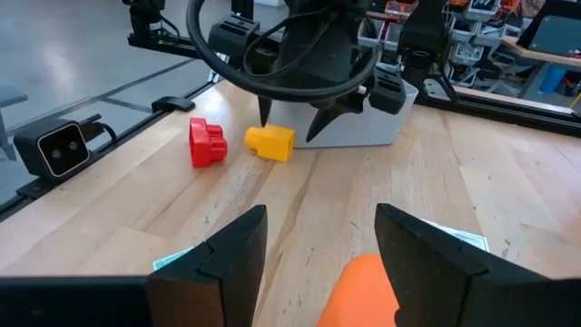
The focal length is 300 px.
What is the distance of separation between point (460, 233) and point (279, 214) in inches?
6.72

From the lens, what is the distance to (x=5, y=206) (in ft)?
0.84

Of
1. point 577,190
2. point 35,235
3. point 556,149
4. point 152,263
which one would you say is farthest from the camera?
point 556,149

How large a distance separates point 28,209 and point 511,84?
387.1 centimetres

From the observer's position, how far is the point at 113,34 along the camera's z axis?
3.50 m

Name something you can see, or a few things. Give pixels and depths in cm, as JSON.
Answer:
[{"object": "orange die", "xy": [365, 291], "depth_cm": 14.2}]

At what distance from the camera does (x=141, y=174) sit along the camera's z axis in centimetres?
31.3

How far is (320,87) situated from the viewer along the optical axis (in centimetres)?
19.8

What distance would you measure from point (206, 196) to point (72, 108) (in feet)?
7.43

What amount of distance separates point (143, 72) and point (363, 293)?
120.58 inches

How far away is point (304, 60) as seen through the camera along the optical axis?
19.9cm

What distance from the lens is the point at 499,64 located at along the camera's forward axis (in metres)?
3.04

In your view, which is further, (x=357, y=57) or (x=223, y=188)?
(x=223, y=188)

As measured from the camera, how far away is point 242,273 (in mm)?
73

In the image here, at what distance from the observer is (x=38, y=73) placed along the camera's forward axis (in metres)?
2.39

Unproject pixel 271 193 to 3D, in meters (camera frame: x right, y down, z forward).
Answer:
(-0.021, 0.031, 0.314)

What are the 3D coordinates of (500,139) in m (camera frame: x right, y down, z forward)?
(0.354, -0.043, 0.492)

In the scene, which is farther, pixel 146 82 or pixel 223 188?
pixel 146 82
